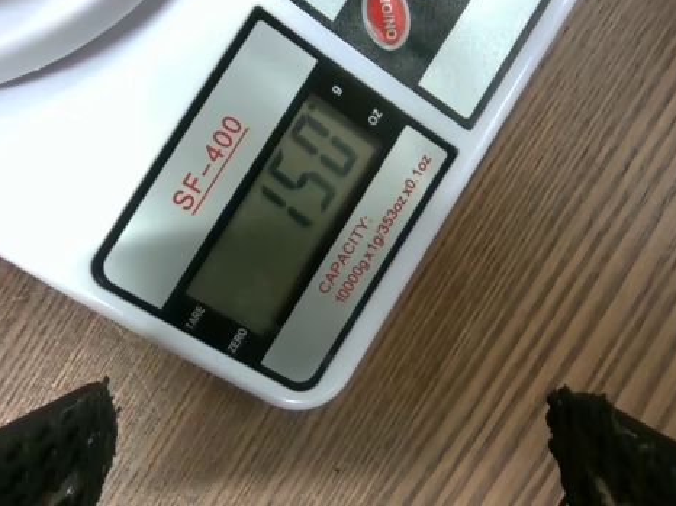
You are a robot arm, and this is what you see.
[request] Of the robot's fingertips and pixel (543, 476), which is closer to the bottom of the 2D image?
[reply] Pixel (543, 476) is nearer the bottom of the 2D image than the robot's fingertips.
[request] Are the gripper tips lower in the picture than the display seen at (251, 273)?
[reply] Yes.
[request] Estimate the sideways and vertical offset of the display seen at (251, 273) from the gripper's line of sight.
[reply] The offset is 0.8 inches left and 0.8 inches up.
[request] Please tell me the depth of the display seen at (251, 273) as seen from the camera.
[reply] Depth: 4.1 inches.
